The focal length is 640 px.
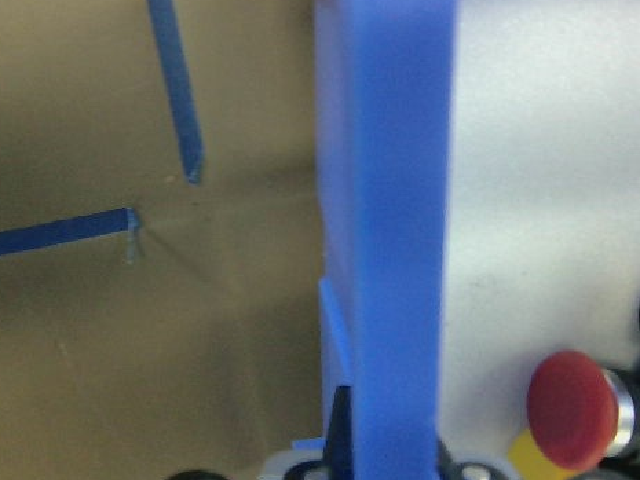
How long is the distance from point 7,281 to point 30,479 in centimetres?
9.9

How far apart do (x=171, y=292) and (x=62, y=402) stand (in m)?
0.071

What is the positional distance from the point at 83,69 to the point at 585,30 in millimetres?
211

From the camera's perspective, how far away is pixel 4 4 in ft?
0.777

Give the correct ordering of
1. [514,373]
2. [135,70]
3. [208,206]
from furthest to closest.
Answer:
[514,373] > [208,206] > [135,70]

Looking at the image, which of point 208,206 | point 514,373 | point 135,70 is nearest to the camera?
point 135,70

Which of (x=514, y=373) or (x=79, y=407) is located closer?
(x=79, y=407)

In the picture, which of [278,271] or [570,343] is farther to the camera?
[570,343]

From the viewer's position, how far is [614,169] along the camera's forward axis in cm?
29.7

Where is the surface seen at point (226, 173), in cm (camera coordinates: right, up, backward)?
(-4.0, 2.9, -27.3)

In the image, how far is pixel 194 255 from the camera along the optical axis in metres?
0.281

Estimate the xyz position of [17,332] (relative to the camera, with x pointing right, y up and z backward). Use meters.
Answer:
(-0.131, -0.040, -0.276)

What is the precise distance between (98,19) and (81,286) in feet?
0.366

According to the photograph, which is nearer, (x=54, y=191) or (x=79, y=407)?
(x=54, y=191)

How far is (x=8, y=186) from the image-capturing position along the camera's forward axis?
0.257 metres

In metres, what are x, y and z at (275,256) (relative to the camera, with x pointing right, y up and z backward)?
(-0.020, -0.007, -0.290)

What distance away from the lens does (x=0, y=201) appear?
25.8 centimetres

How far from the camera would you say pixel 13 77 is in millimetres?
245

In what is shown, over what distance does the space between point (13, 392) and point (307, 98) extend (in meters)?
0.184

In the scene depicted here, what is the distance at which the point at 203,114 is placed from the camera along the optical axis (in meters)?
0.264

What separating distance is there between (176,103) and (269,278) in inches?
3.46

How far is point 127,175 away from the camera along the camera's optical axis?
0.265 metres

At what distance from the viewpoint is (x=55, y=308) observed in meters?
0.276
